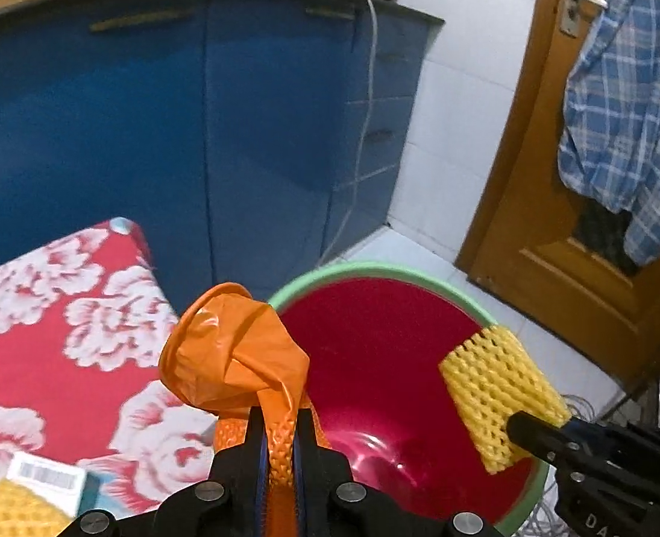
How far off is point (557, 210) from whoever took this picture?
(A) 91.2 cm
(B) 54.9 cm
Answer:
A
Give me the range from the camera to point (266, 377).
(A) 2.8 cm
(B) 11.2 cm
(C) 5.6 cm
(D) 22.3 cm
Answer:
B
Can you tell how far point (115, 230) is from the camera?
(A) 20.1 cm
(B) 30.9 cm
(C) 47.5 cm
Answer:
B
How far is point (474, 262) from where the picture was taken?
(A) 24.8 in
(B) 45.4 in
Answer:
B
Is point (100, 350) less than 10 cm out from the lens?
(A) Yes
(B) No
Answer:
B
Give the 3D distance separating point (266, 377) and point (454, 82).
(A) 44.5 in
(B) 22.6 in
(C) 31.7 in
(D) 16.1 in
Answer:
A
